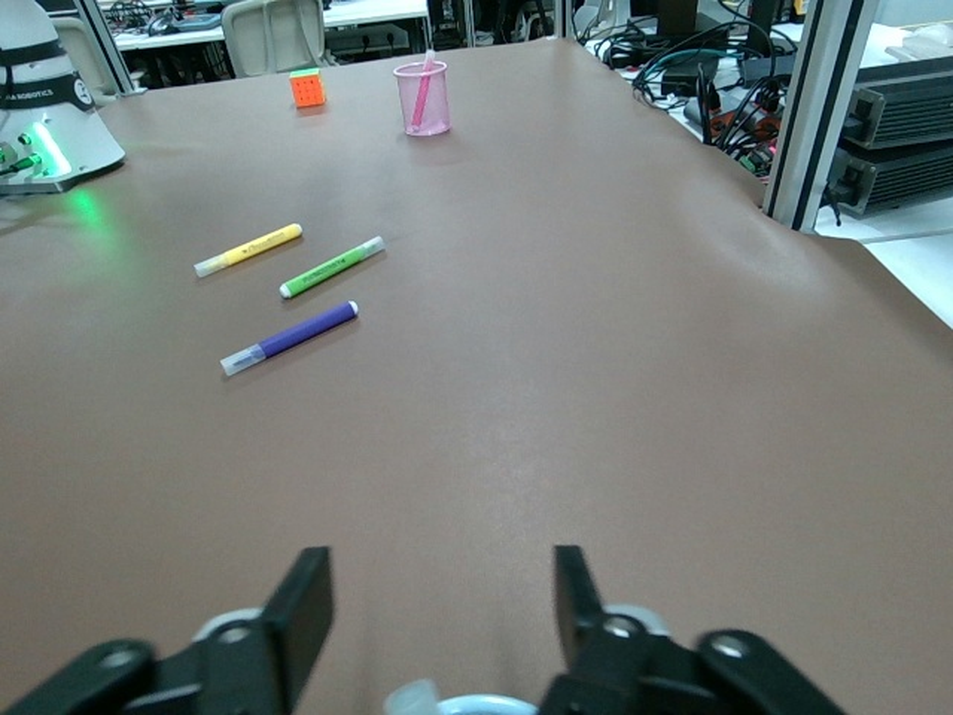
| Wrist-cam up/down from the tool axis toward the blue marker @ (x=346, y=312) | Up. |
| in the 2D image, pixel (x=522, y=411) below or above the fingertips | Above. |
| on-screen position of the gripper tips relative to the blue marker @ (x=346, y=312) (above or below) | Below. |
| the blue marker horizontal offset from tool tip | Left: 0.11 metres. |
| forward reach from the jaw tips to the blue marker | 0.39 metres. |
